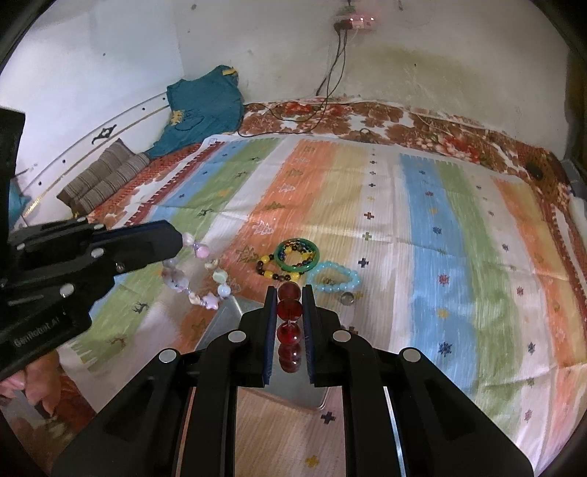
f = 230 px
I'd like the distance from the camera to the spot at (x=351, y=56).
68.5 centimetres.

I'd like the distance from the camera to the striped blanket near (x=422, y=228).
38.0 centimetres.

I'd like the distance from the camera to the teal garment near (x=202, y=106).
85.0 centimetres.

I'd like the distance from the camera to the spot at (x=197, y=368).
6.4 centimetres.

I'd like the distance from the camera to the striped cushion near (x=104, y=173).
61.4 centimetres.

I'd like the distance from the camera to the grey metal tray near (x=294, y=389).
22.0 centimetres.

What's the z-distance of the small round bead near (x=347, y=298) from the camera?
30.5 centimetres.

Is the separation between the spot at (x=336, y=181) and the camera under 70 centimetres? (yes/no)
Yes.

